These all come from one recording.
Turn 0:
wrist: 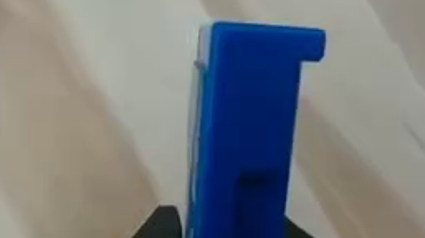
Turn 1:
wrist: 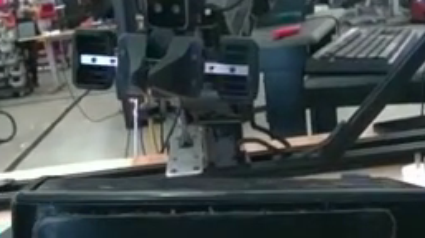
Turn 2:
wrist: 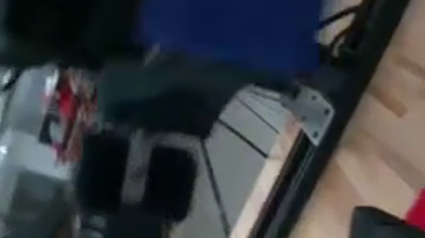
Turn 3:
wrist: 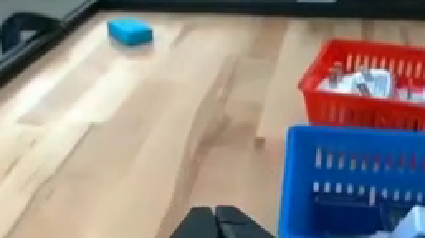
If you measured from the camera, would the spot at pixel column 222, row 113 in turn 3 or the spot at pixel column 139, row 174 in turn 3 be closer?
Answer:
From the camera's viewpoint, the closer of the spot at pixel column 222, row 113 in turn 3 and the spot at pixel column 139, row 174 in turn 3 is the spot at pixel column 139, row 174 in turn 3.
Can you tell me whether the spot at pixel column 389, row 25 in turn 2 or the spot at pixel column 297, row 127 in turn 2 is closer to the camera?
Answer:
Of the two, the spot at pixel column 389, row 25 in turn 2 and the spot at pixel column 297, row 127 in turn 2, the one nearest the camera is the spot at pixel column 389, row 25 in turn 2.
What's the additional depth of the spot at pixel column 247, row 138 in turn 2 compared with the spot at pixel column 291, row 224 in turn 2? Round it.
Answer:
The distance from the camera to the spot at pixel column 247, row 138 in turn 2 exceeds that to the spot at pixel column 291, row 224 in turn 2 by 272 cm.
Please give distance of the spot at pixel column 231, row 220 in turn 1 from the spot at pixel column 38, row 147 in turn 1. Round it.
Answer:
The spot at pixel column 231, row 220 in turn 1 and the spot at pixel column 38, row 147 in turn 1 sit about 383 cm from each other.
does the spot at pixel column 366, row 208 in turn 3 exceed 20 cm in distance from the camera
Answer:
Yes
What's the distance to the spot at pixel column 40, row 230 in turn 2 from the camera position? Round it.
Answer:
In camera coordinates, the spot at pixel column 40, row 230 in turn 2 has a depth of 9 cm.
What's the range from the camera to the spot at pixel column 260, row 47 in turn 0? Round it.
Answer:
The range from the camera to the spot at pixel column 260, row 47 in turn 0 is 7 cm.
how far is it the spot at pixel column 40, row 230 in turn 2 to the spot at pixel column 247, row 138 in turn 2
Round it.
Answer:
Straight-line distance, the spot at pixel column 40, row 230 in turn 2 to the spot at pixel column 247, row 138 in turn 2: 333 cm.
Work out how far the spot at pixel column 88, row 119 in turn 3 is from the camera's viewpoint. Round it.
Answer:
The camera sees the spot at pixel column 88, row 119 in turn 3 at a depth of 48 cm.
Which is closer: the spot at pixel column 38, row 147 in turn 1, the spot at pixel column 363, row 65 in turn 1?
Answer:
Between the spot at pixel column 363, row 65 in turn 1 and the spot at pixel column 38, row 147 in turn 1, the nearer to the camera turns out to be the spot at pixel column 363, row 65 in turn 1.
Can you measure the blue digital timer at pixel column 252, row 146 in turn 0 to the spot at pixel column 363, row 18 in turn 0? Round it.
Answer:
Taking depth into account, the blue digital timer at pixel column 252, row 146 in turn 0 and the spot at pixel column 363, row 18 in turn 0 are 12 cm apart.
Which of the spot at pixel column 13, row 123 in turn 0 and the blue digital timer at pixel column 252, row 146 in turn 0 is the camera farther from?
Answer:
Out of the spot at pixel column 13, row 123 in turn 0 and the blue digital timer at pixel column 252, row 146 in turn 0, the one further from the camera is the spot at pixel column 13, row 123 in turn 0.
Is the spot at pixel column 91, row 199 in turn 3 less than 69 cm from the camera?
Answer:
Yes
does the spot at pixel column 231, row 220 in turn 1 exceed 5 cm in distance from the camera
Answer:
Yes
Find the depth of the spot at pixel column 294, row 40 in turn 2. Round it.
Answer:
Looking through the camera, the spot at pixel column 294, row 40 in turn 2 is about 19 cm away.
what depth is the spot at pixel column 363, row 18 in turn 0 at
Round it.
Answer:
The scene depth at the spot at pixel column 363, row 18 in turn 0 is 18 cm.
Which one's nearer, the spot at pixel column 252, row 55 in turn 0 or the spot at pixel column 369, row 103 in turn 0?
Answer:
Of the spot at pixel column 252, row 55 in turn 0 and the spot at pixel column 369, row 103 in turn 0, the one in front from the camera's view is the spot at pixel column 252, row 55 in turn 0.
